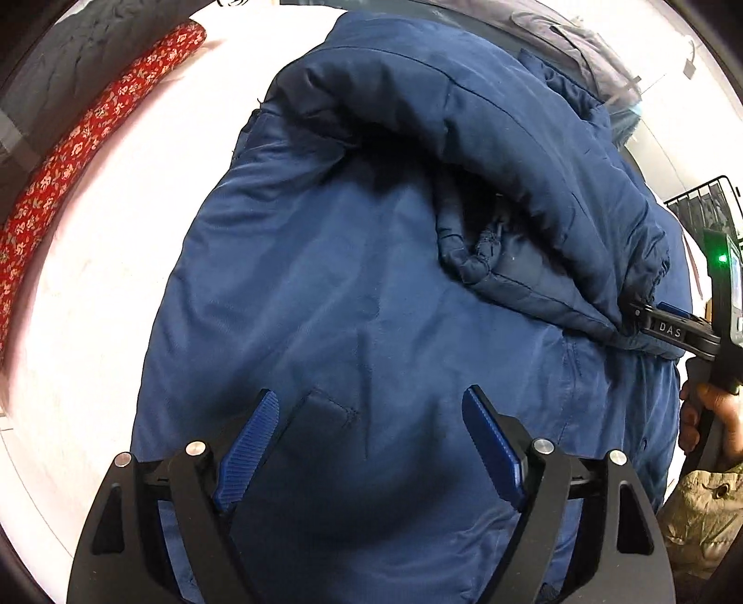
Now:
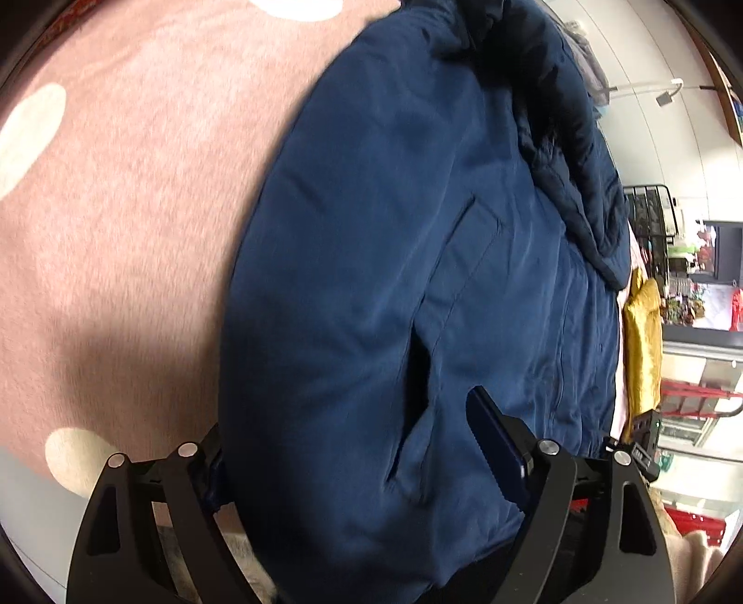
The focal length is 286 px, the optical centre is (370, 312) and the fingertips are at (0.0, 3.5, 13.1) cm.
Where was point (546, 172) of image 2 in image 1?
[490, 283]
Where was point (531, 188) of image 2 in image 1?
[464, 316]
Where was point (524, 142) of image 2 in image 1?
[446, 253]
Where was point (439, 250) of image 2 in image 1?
[263, 452]
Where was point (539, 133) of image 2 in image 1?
[483, 221]
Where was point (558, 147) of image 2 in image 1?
[515, 232]
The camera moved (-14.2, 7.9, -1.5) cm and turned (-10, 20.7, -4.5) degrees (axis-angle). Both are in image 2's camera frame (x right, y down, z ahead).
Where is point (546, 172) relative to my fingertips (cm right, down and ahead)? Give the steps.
Match in image 1: (490, 283)
Lens distortion: too large to triangulate
Depth ~ 19.6 cm
Right of the camera ~ 15.6 cm
Down from the camera ~ -12.4 cm
From the fingertips = (right, down, depth) - fingertips = (15.6, -12.4, 19.6) - (0.0, 3.5, 13.1) = (15.6, -15.9, 6.5) cm
Is that point where the fingertips would close? no
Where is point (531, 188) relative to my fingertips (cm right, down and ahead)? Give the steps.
Match in image 1: (464, 316)
Lens distortion: too large to triangulate
Depth ~ 19.7 cm
Right of the camera ~ 13.6 cm
Down from the camera ~ -10.4 cm
From the fingertips = (right, down, depth) - fingertips = (13.6, -10.4, 19.7) - (0.0, 3.5, 13.1) = (13.6, -13.9, 6.6) cm
Is that point where the fingertips would close? no
